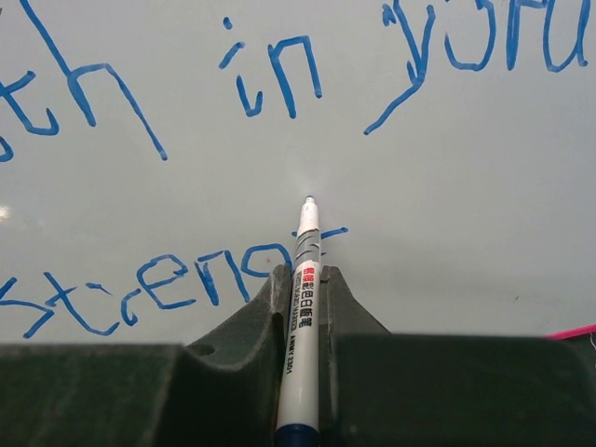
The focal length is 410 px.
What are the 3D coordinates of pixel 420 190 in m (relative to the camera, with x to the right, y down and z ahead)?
(0.062, -0.017, 0.199)

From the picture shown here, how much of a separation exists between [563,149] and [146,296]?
0.228 metres

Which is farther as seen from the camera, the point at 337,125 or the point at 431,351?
the point at 337,125

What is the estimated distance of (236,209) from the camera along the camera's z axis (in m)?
0.198

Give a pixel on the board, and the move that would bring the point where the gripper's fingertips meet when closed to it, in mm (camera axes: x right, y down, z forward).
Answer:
(493, 213), offset (100, -24, 57)

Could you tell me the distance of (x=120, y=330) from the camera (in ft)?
0.749

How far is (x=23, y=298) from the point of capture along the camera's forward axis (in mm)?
217

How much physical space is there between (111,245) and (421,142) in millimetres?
158

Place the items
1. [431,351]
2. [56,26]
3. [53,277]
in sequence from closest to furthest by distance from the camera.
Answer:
[431,351], [56,26], [53,277]

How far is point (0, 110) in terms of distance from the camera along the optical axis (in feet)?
0.575

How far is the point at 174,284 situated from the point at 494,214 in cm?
17.3

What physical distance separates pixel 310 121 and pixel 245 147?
0.104 feet

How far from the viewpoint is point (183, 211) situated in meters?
0.198

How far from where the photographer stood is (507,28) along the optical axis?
16.5 cm

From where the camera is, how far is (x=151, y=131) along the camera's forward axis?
181 mm

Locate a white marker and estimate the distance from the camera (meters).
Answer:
(304, 279), 0.124 meters

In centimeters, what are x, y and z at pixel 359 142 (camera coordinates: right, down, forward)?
(2.9, -3.8, 18.6)

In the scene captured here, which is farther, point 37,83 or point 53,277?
point 53,277

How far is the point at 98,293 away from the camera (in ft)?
0.712
